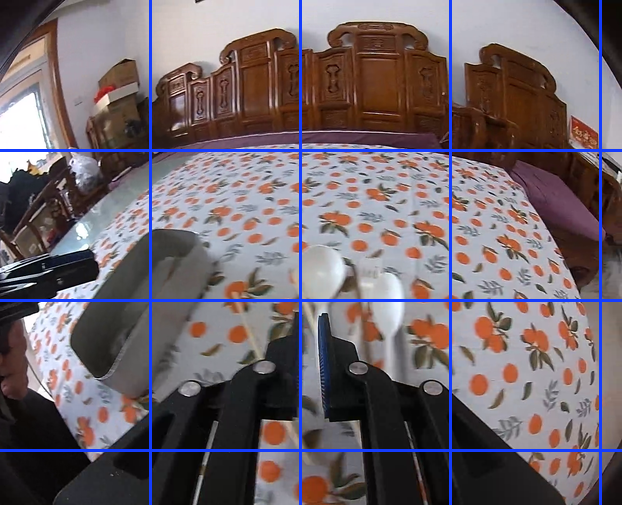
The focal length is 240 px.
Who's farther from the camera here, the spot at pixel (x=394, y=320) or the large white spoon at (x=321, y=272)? large white spoon at (x=321, y=272)
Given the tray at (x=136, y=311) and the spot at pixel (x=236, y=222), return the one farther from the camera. spot at pixel (x=236, y=222)
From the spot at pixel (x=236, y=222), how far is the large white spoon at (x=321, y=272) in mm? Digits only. 192
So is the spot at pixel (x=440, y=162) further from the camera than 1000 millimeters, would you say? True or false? false
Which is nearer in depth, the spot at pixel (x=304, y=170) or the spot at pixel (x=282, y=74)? spot at pixel (x=304, y=170)
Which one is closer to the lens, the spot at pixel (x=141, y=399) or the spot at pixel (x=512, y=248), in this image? spot at pixel (x=141, y=399)
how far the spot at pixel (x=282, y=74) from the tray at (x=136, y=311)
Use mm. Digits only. 1369
